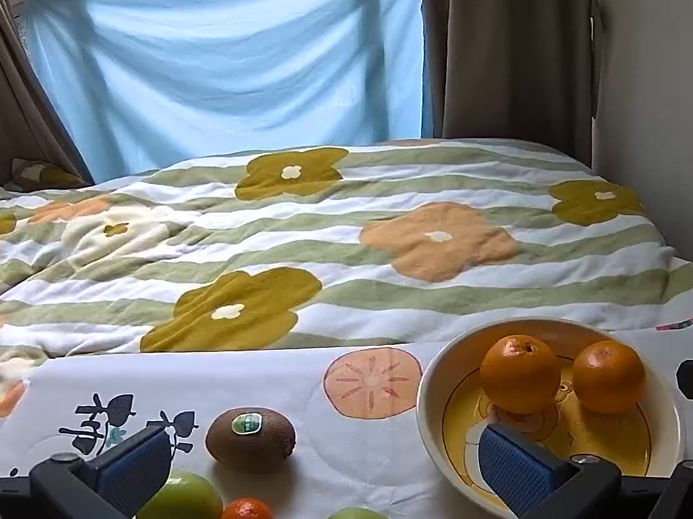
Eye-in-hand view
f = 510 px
[request] Find the bowl seen at column 452, row 367 in the image. Is the kiwi seen at column 248, row 438 to the right or left of it?
[reply] left
[request] is the kiwi seen at column 248, row 438 less than 6 centimetres across
Return a boolean.
[reply] True
